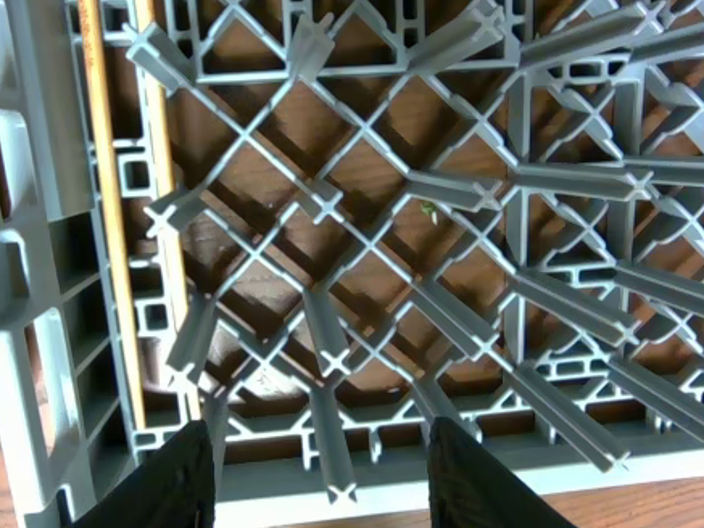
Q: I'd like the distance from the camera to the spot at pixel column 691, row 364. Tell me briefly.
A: 0.299 metres.
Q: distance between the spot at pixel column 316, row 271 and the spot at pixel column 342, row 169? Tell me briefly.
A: Approximately 0.052 metres.
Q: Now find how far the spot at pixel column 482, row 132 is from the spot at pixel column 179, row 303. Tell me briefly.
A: About 0.160 metres apart.
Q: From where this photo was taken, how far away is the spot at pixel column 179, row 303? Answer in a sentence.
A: The camera is 0.234 metres from the spot at pixel column 179, row 303.
